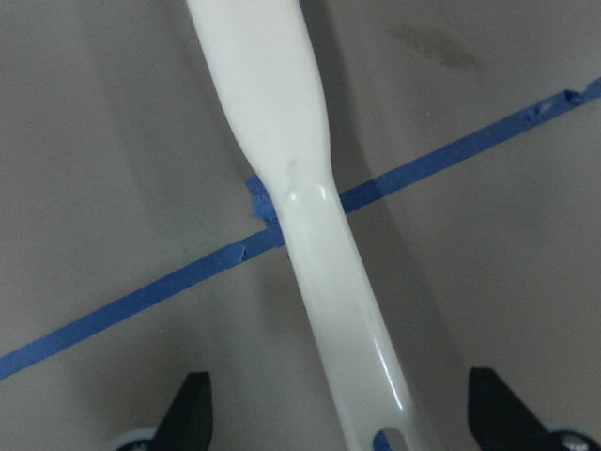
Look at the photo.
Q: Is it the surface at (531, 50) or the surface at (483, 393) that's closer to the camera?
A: the surface at (483, 393)
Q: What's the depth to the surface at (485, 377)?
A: around 0.136 meters
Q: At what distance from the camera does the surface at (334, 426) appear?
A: around 0.215 meters
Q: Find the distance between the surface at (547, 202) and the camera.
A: around 0.211 meters
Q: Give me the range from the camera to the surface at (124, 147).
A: around 0.207 meters
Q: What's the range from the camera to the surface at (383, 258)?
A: around 0.211 meters
